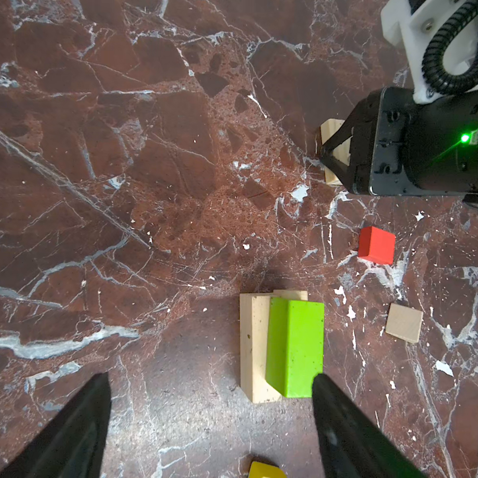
Is the lime-green bar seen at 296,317 farther from the gripper's fingertips than 6 centimeters, taking the shortest straight path?

yes

Imagine sliding the lime-green bar seen at 296,317 to where the red cube seen at 376,241 is: how far left/right, up/down and forward/back does it go, by the camera's axes? In centimetres, please. Use signs: + is left and down and forward.

(-10.6, -4.8, +8.3)

